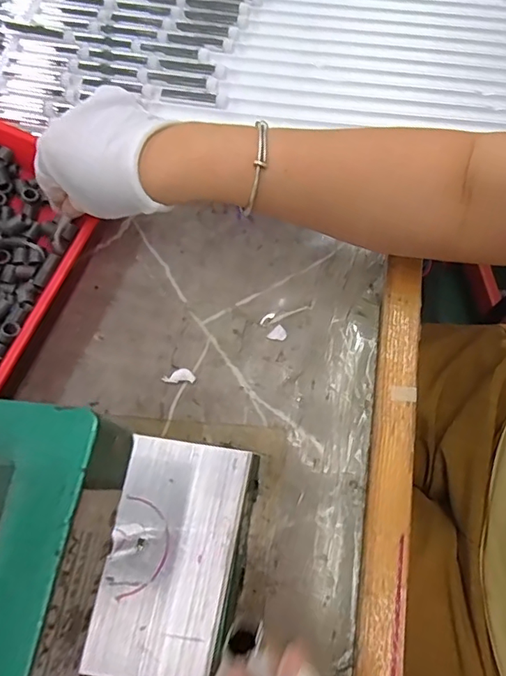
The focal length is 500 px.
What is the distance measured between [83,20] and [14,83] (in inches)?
3.67

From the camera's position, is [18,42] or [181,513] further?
[18,42]

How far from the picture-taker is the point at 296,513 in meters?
0.364

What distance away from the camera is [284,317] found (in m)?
0.404

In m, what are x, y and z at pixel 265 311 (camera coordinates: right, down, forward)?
(0.012, -0.023, 0.407)

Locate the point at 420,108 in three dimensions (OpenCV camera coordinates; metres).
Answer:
(0.154, -0.211, 0.419)

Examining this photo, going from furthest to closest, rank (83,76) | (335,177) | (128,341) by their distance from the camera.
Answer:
(83,76) > (128,341) > (335,177)

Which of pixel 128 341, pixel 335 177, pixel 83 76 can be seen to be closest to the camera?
pixel 335 177

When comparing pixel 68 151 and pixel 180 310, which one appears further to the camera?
pixel 180 310

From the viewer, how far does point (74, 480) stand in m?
0.129

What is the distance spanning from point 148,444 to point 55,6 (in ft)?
1.452

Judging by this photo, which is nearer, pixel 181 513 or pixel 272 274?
pixel 181 513

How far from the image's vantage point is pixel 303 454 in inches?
14.72

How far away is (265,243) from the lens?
424 mm

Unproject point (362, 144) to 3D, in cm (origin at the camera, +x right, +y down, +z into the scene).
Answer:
(7.1, -12.5, 30.2)

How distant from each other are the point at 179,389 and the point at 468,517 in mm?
247

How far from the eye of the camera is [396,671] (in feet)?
1.028

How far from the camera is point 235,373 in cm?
39.7

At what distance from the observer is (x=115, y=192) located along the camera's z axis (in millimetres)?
328

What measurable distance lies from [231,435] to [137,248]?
174 millimetres

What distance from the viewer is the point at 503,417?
42.5 cm

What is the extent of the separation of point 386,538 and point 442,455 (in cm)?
13.3

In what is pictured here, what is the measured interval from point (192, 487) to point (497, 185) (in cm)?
25.7
